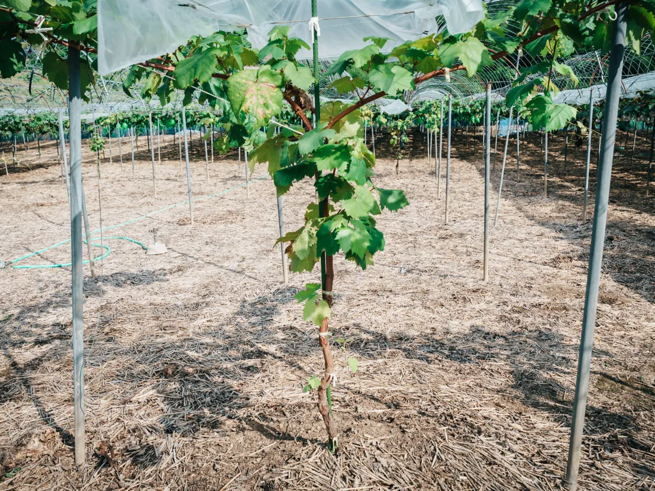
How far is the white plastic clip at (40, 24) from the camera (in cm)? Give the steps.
Edges: (26, 29), (52, 29)
Physical span ≈ 10.9 cm
Span in pixels = 52 − 26 = 26 px
Focal length ≈ 450 px
Depth = focal length × physical span / span in pixels = 450 × 10.9 / 26 = 188.7 cm
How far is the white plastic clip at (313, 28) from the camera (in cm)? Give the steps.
Edges: (315, 16), (311, 44)
Physical span ≈ 10.5 cm
Span in pixels = √((315 − 311)² + (44 − 16)²) = 28 px
Depth = focal length × physical span / span in pixels = 450 × 10.5 / 28 = 168.8 cm
